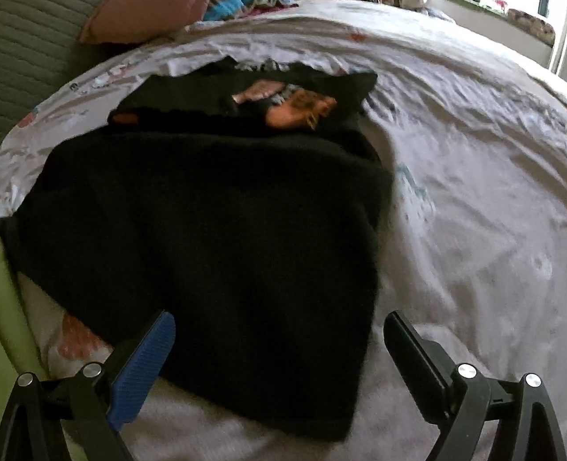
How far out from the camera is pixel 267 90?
32.3cm

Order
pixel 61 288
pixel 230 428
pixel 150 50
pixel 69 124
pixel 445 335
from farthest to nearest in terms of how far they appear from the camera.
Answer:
pixel 150 50
pixel 69 124
pixel 61 288
pixel 445 335
pixel 230 428

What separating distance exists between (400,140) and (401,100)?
11.7 cm

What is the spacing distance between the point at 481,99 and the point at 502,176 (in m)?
0.227

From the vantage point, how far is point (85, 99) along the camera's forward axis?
0.439 meters

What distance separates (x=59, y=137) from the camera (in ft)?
1.168

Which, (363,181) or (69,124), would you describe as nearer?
(363,181)

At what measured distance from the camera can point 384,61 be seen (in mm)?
415

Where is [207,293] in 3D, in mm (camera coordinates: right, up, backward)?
(-46, -38, -155)

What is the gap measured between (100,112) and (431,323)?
0.571m

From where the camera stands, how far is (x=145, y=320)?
0.147 m

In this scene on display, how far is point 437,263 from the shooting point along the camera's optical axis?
0.164 m

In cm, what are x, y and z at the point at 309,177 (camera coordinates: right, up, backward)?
(2.0, 4.1, -20.8)

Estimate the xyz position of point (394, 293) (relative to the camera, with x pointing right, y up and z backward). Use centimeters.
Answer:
(6.9, -3.8, -15.5)

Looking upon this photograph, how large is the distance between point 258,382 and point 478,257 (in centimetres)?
17.8

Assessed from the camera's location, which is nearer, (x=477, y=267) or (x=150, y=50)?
(x=477, y=267)

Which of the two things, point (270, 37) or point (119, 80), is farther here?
point (270, 37)

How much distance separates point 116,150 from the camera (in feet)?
0.840

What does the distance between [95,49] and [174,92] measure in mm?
684

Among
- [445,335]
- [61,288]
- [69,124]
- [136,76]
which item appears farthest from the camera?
[136,76]

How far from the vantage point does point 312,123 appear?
270mm

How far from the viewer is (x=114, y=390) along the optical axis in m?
0.057

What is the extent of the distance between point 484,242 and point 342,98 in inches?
8.89
